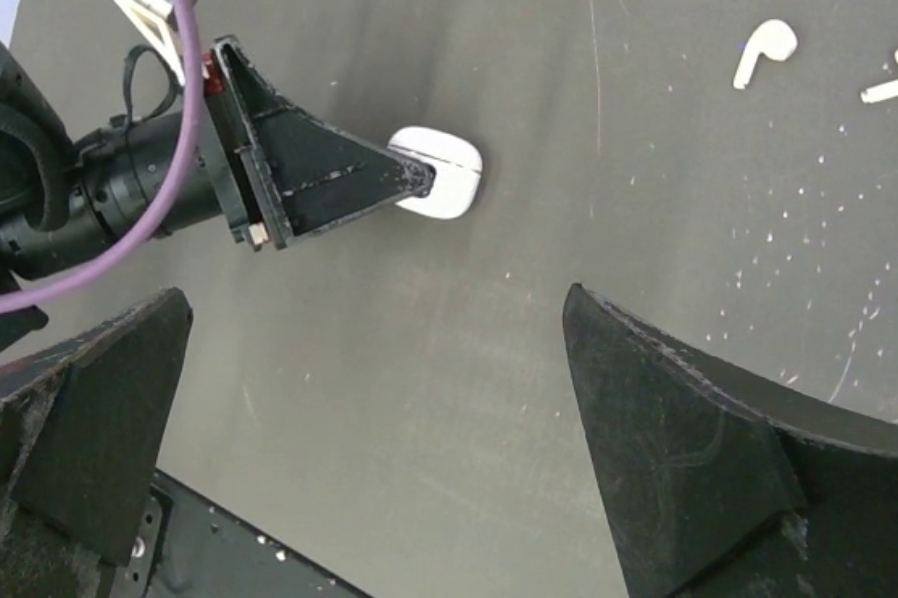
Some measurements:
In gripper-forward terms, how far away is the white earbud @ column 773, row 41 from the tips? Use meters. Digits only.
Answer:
0.155
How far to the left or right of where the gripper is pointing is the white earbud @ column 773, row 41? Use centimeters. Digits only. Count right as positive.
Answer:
+17.2
